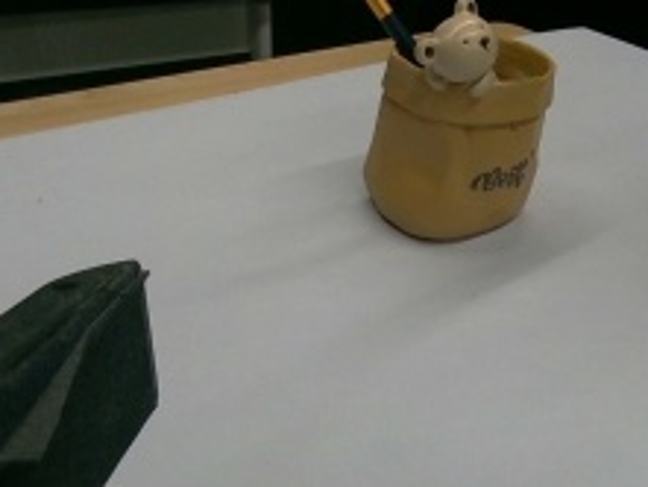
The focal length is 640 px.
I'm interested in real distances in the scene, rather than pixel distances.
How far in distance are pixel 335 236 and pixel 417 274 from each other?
0.05 m

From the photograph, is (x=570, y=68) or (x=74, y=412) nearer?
(x=74, y=412)

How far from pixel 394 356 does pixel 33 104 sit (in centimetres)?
34.5

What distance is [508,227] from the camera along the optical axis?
31.3cm

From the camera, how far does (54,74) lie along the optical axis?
5.389ft

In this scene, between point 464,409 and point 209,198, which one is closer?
point 464,409

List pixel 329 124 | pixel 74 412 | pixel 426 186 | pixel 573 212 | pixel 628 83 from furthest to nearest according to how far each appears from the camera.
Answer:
pixel 628 83
pixel 329 124
pixel 573 212
pixel 426 186
pixel 74 412

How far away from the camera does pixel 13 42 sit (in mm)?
1563

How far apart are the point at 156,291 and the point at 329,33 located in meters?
1.78

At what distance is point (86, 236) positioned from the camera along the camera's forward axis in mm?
298

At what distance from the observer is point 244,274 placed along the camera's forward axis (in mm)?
277

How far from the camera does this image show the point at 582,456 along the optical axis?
201mm

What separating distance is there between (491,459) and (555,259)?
4.90 inches

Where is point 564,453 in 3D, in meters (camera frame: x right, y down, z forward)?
(0.080, 0.070, 0.201)

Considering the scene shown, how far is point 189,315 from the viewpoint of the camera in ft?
0.84

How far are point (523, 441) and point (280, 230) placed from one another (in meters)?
0.15

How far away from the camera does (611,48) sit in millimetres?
568

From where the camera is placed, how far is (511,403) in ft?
0.72

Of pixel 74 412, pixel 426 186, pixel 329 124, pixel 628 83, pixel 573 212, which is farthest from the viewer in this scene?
pixel 628 83

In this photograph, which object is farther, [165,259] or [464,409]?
[165,259]

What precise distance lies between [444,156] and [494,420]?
11.6 centimetres

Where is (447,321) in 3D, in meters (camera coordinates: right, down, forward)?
(0.051, 0.032, 0.255)

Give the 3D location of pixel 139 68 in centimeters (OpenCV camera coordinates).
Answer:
(-47.3, -45.4, 173.3)
